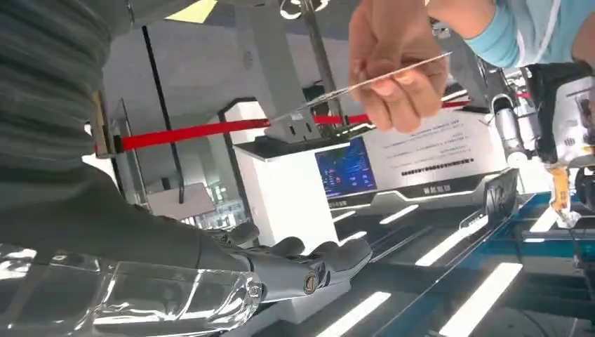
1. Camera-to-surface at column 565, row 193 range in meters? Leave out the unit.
1.52
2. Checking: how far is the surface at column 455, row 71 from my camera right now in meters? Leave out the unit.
3.25
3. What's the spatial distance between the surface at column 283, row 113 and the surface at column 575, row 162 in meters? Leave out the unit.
1.44
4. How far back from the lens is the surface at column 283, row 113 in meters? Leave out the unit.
1.46
